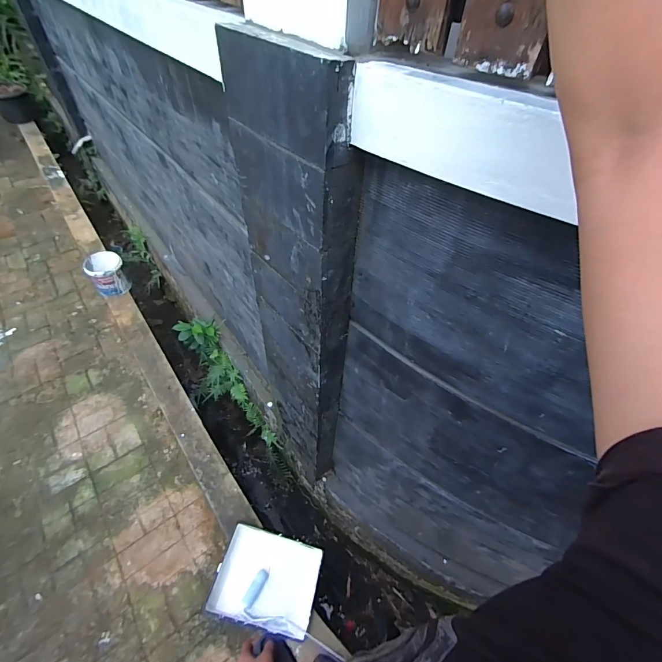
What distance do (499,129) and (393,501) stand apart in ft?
4.070

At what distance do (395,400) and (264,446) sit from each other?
135.0cm

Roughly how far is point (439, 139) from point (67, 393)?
2149 millimetres

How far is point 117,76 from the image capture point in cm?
152.6

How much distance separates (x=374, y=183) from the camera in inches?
23.10

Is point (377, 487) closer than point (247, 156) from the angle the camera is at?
No

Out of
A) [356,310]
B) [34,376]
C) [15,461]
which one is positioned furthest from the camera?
[34,376]

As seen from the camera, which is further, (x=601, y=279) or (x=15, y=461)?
(x=15, y=461)

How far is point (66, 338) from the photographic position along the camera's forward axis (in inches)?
80.43

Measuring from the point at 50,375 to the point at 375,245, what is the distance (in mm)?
2158

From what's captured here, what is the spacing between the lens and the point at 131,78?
1.366 m

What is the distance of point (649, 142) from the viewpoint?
191 mm

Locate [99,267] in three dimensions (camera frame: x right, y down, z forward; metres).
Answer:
(-1.334, -0.367, 1.997)

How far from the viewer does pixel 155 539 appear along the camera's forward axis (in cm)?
147.7

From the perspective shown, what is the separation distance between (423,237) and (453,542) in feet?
3.736

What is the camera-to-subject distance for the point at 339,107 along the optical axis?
486 mm

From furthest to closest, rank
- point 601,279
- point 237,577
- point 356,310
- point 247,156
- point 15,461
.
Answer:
1. point 15,461
2. point 237,577
3. point 356,310
4. point 247,156
5. point 601,279

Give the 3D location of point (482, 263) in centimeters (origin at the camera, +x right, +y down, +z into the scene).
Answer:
(22.9, -10.3, 52.6)

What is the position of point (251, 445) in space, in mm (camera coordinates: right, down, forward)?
(-466, 670, 2038)

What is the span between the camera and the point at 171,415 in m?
1.658

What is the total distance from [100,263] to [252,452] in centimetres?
139.4

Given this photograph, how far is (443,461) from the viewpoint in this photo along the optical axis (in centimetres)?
92.6

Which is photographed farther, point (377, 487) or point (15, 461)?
point (15, 461)
